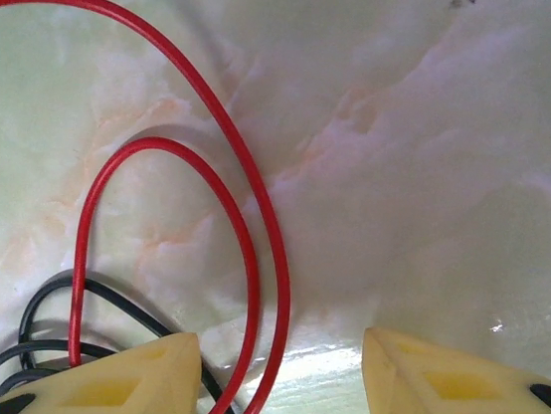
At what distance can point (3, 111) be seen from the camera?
11.6 centimetres

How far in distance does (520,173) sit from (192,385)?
0.09 metres

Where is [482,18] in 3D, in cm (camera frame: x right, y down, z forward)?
(4.3, -3.9, 7.9)

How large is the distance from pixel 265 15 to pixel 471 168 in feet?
0.19

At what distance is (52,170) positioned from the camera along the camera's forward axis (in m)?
0.12

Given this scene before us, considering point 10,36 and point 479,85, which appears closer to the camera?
point 479,85

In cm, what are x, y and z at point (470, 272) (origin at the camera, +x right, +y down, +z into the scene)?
(4.5, 1.5, 9.0)

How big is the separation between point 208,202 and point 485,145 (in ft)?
0.22

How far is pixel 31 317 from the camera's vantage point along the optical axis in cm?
12.9

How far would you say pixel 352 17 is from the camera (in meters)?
0.09

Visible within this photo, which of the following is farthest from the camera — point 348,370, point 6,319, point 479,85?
point 6,319

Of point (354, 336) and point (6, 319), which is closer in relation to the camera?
point (354, 336)

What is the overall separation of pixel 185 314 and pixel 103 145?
54 millimetres

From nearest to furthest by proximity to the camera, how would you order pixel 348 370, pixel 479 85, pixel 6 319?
pixel 479 85 → pixel 348 370 → pixel 6 319

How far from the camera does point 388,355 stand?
0.07 m

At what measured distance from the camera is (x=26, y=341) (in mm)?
131

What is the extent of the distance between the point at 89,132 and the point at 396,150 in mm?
84

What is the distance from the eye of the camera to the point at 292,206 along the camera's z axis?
0.322ft

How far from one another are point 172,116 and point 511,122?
80 millimetres

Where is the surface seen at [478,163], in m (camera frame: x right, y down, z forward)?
(0.045, -0.010, 0.085)

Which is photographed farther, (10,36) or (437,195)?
(10,36)

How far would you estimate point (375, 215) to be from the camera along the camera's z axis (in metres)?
0.09

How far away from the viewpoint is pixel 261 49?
92mm
